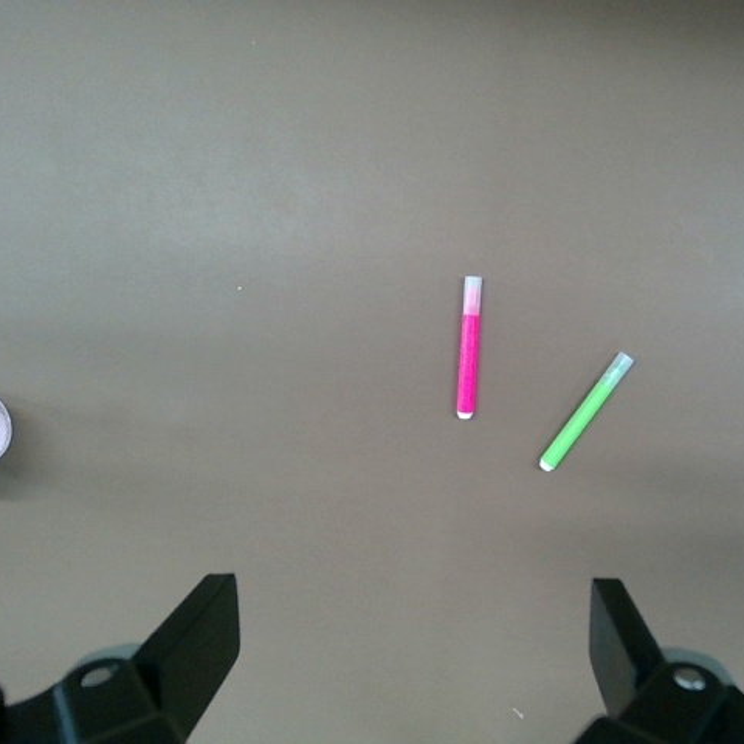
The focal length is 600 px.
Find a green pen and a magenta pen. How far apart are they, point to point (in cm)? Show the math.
Green pen: at (586, 413), depth ≈ 56.6 cm
Magenta pen: at (470, 349), depth ≈ 56.4 cm
Difference across the image ≈ 12.5 cm
Depth difference = 56.6 - 56.4 = 0.2 cm
Total distance = √(difference across the image² + depth difference²) = √(12.5² + 0.2²) = 12.5 cm
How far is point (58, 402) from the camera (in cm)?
57.9
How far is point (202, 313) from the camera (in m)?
0.57
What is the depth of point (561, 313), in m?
0.56
